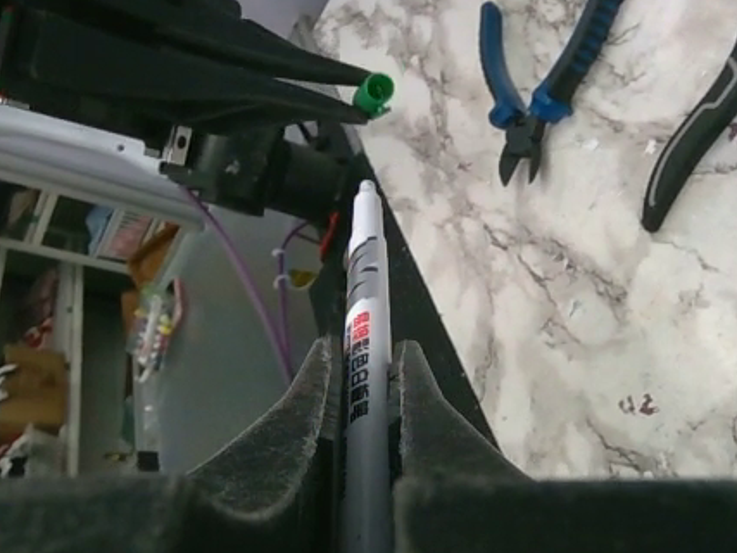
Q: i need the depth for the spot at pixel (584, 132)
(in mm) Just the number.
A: 386
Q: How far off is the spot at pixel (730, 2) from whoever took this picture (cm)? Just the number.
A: 32.0
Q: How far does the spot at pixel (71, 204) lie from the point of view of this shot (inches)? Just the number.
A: 107.2
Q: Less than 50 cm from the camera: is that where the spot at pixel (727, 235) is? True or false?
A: True
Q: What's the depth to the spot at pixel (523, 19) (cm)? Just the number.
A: 45.3
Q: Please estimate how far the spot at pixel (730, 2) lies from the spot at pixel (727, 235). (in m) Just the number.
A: 0.120
